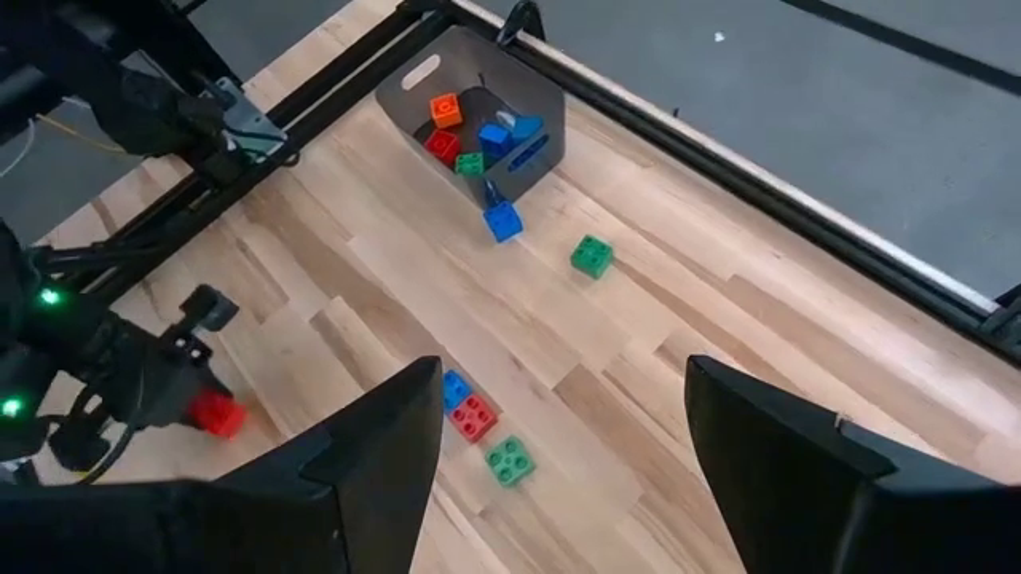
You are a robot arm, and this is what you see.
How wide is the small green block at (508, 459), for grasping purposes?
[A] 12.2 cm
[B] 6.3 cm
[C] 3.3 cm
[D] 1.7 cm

C

